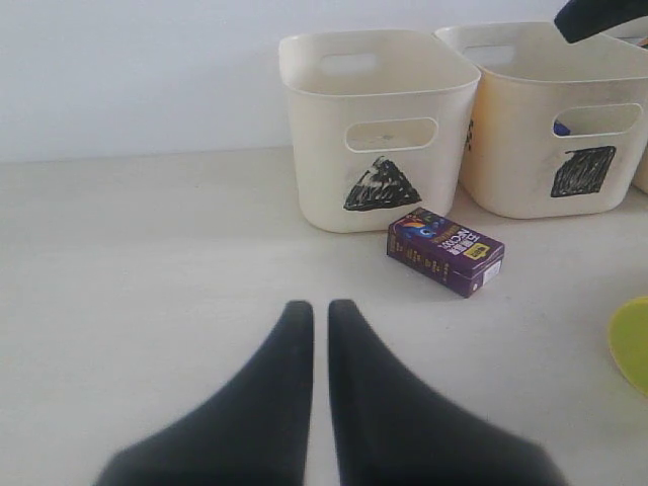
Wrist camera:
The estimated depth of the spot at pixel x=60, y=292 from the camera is 16.6 inches.
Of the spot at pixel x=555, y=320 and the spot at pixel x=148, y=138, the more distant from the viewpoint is the spot at pixel x=148, y=138.
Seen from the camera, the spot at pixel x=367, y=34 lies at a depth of 23.9 inches.
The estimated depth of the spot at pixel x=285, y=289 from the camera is 16.4 inches.
